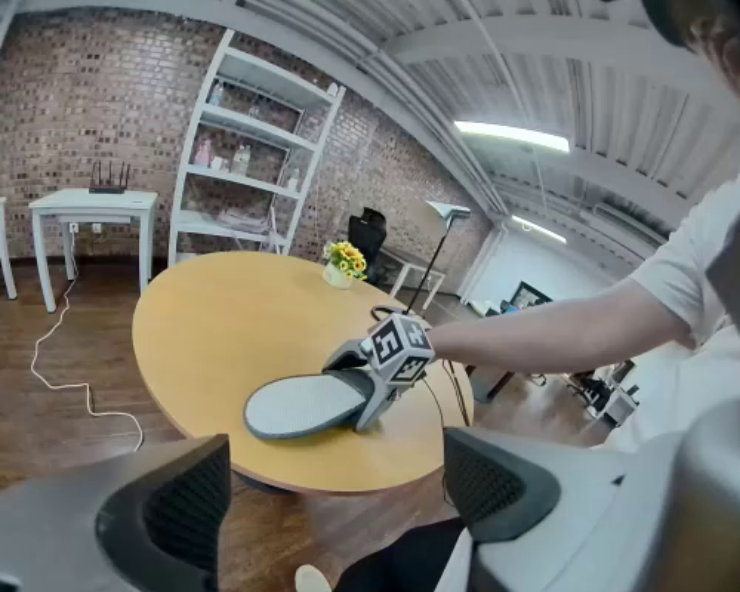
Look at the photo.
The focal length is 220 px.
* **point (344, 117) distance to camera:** 2.30 m
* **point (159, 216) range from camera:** 1.58 m
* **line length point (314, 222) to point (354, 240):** 0.67 m
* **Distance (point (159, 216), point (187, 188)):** 0.40 m
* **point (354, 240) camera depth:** 2.57 m
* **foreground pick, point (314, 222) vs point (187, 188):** point (187, 188)
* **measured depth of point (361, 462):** 0.29 m
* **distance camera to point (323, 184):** 2.61 m
